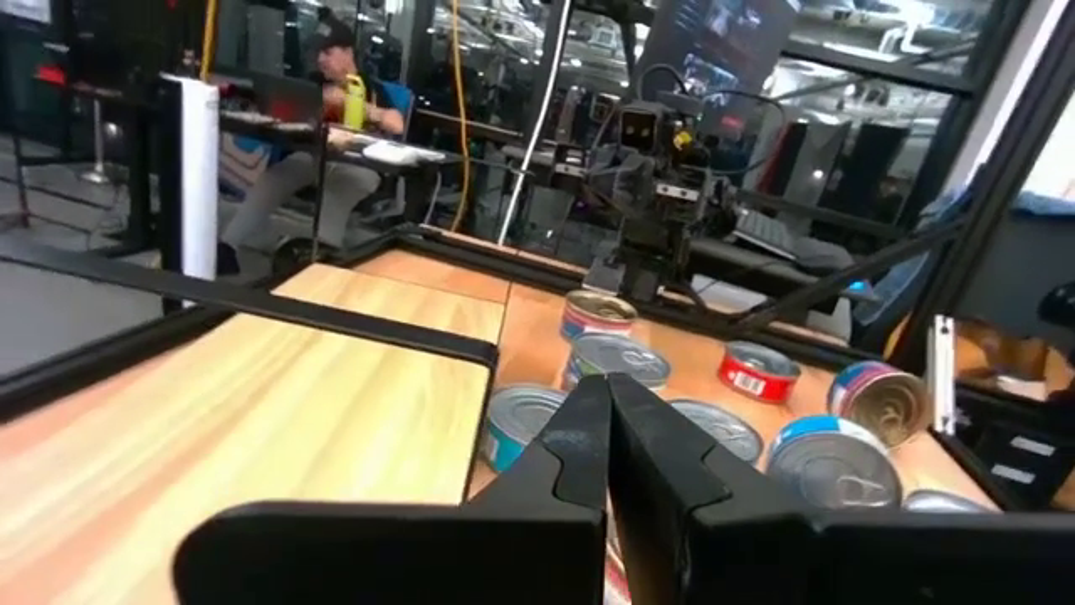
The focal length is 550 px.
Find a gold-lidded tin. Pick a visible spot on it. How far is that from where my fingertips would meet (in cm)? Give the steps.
Where the fingertips would meet: at (592, 402), depth ≈ 11.0 cm
Gold-lidded tin: at (598, 313), depth ≈ 61.6 cm
Forward = object depth − fingertip depth = 61.6 − 11.0 = 50.6 cm
Right of the fingertips ≈ 5.4 cm
Down from the fingertips ≈ -1.2 cm
Straight-line distance = √(forward² + right² + down²) = √(50.6² + 5.4² + (-1.2)²) = 50.9 cm
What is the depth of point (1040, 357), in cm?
115.3
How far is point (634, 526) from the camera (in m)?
0.073
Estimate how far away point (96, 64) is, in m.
1.921
